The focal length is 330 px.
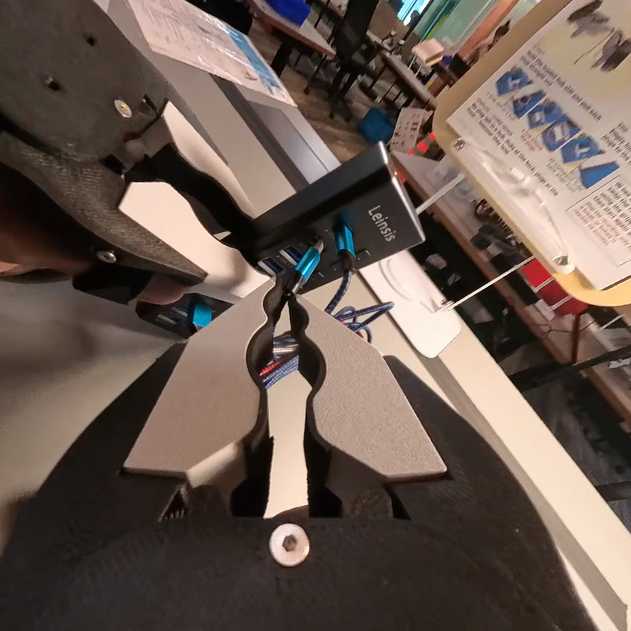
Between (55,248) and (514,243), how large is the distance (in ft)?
6.42

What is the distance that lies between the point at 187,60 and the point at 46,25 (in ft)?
1.60

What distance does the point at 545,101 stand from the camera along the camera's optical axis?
0.41 m

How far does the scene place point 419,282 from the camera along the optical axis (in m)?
0.52

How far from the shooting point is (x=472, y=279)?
1.61 meters

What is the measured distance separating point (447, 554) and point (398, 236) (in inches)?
5.12

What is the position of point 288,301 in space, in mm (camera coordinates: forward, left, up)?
(134, 12, 6)

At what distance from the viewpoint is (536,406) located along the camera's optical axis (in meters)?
2.84

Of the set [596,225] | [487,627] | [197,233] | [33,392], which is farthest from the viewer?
[596,225]

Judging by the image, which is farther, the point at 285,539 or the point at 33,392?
the point at 33,392

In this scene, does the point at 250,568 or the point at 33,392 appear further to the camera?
the point at 33,392

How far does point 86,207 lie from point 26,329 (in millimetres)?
132

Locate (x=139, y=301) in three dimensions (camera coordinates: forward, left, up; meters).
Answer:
(0.193, 0.109, 0.008)

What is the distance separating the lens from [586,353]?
1468mm

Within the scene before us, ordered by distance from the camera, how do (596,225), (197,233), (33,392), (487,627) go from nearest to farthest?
1. (487,627)
2. (197,233)
3. (33,392)
4. (596,225)

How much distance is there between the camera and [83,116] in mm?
98

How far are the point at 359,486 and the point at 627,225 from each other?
1.538ft

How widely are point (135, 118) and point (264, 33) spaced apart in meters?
5.25

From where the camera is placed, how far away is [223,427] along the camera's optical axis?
0.235ft

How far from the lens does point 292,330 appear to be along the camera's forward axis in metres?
0.13

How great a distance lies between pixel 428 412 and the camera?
8.1 centimetres

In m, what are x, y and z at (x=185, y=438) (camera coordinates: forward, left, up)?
(0.068, 0.028, -0.027)
